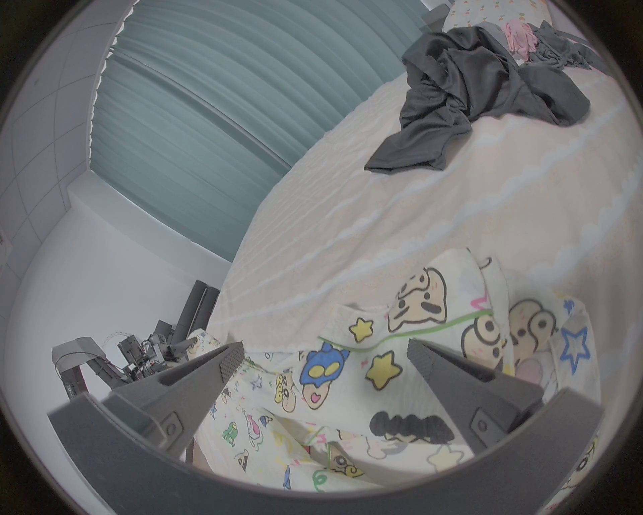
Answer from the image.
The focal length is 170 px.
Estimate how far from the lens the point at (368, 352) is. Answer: Approximately 115 mm
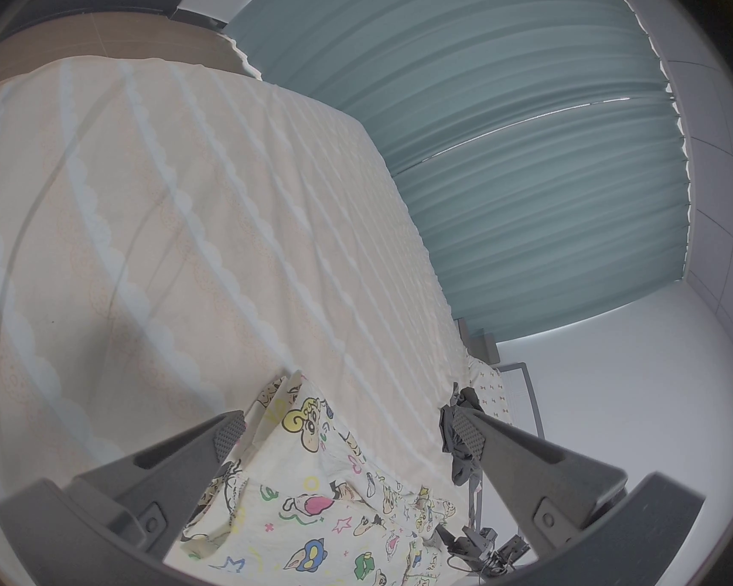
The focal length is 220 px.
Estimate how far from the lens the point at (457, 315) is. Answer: Approximately 1861 mm
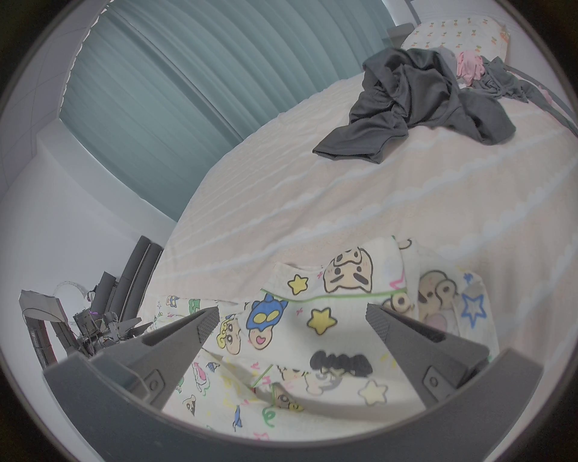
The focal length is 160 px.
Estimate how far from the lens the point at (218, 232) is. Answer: Approximately 372 mm
